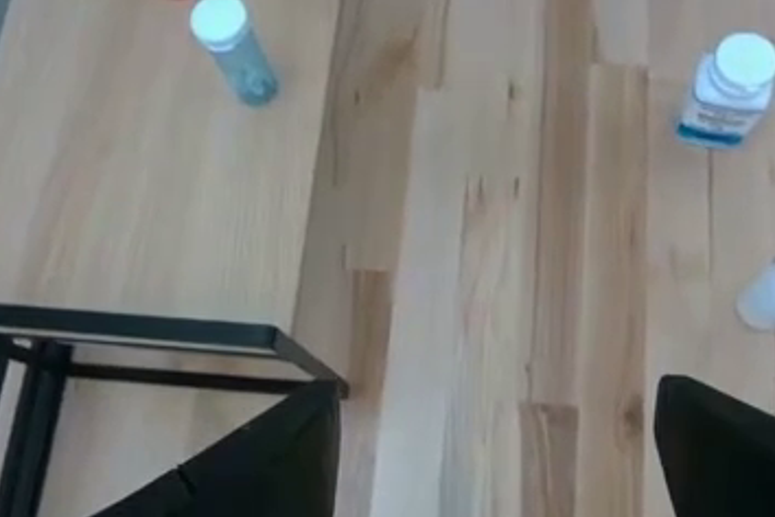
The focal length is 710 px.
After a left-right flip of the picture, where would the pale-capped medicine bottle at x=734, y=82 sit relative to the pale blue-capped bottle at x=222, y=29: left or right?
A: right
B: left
B
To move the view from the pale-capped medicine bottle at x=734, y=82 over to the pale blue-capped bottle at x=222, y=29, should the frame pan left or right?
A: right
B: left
B
